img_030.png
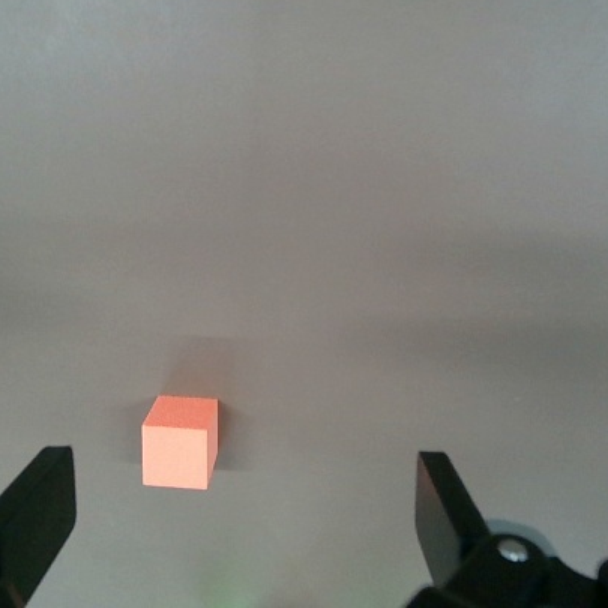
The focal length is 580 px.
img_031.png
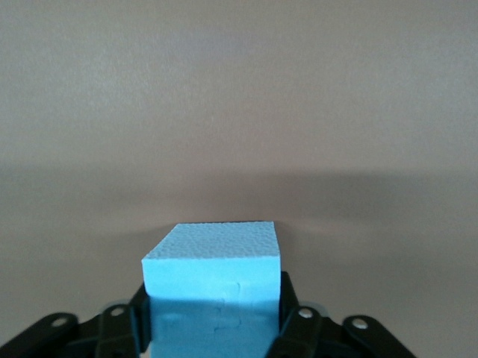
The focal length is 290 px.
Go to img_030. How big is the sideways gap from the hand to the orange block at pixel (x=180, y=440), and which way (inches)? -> left 3
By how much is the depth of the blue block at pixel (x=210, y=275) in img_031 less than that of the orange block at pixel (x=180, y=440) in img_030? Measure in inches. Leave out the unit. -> 16
